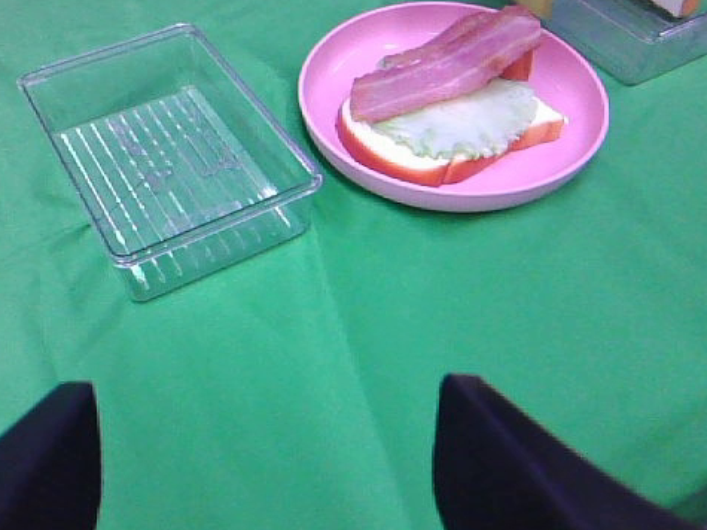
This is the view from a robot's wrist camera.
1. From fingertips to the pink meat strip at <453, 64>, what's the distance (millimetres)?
approx. 429 millimetres
